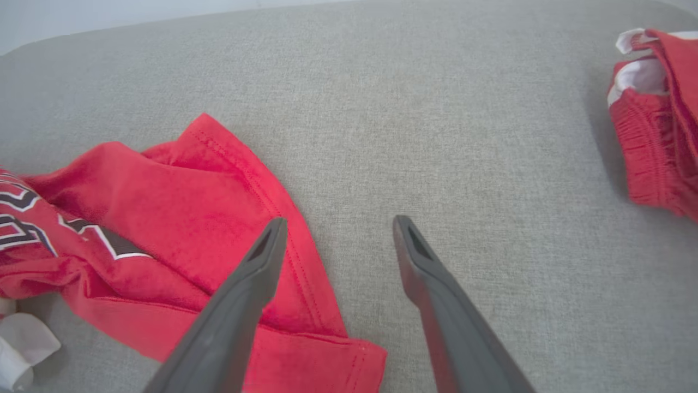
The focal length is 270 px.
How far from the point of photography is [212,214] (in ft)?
0.607

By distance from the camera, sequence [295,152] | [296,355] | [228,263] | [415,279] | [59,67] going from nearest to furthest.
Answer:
[415,279] → [296,355] → [228,263] → [295,152] → [59,67]

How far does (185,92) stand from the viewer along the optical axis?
26.0 cm

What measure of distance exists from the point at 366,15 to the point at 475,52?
132 mm

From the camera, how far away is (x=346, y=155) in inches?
8.17

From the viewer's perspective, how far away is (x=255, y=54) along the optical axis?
10.93 inches

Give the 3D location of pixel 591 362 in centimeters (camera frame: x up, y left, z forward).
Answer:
(-8.2, -13.5, 14.4)

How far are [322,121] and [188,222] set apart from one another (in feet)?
0.422

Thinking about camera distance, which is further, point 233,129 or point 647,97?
point 233,129

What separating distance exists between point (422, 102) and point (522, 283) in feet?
0.510

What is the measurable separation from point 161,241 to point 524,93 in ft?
0.981

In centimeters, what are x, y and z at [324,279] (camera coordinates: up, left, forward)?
(-4.0, 1.7, 17.1)

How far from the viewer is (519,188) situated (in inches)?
7.25

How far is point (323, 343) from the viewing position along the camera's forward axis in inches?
5.96

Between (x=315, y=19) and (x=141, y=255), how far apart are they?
299 mm

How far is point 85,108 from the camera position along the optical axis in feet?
0.885

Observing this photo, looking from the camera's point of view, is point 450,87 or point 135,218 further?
point 450,87

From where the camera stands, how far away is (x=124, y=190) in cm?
18.6

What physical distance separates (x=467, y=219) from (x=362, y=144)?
9.5cm

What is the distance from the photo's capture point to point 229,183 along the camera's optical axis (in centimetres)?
19.1

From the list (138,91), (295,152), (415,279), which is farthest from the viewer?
(138,91)

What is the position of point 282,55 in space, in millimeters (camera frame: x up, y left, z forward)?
(166, 71, 271)

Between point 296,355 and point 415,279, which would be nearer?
point 415,279
